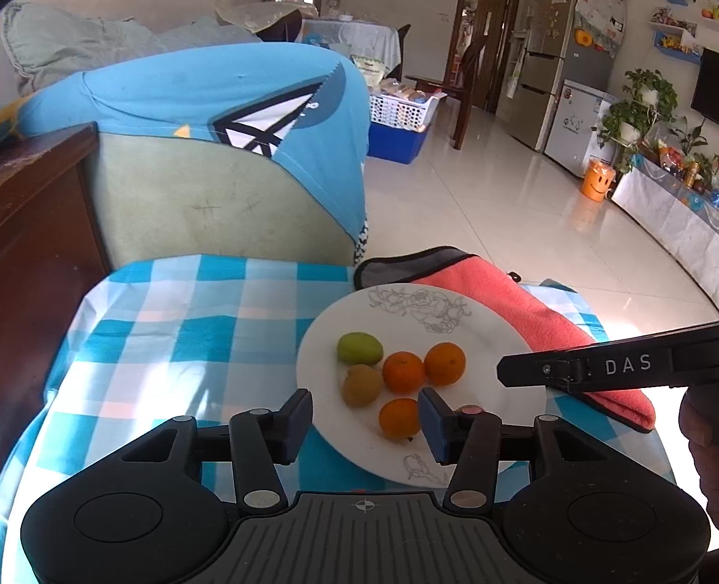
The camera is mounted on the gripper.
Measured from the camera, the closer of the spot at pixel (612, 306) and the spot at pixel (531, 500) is the spot at pixel (531, 500).
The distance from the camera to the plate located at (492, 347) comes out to 302 mm.
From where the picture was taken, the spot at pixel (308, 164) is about 329 mm away.
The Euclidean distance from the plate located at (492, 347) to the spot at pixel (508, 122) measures 3789 mm.
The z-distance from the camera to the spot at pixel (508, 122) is 3239 mm.
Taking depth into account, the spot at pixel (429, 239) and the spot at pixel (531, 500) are 1127 mm apart.
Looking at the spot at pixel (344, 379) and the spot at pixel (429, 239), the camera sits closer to the spot at pixel (344, 379).
